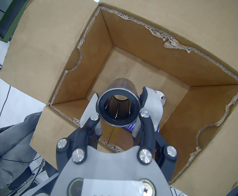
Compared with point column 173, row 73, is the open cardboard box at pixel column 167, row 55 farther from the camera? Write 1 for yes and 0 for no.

0

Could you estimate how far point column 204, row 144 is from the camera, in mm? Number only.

142

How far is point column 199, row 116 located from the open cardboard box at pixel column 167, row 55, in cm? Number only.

15.5

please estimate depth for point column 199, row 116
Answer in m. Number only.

0.186

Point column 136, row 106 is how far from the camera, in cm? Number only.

9.2

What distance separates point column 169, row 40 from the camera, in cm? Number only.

14.9

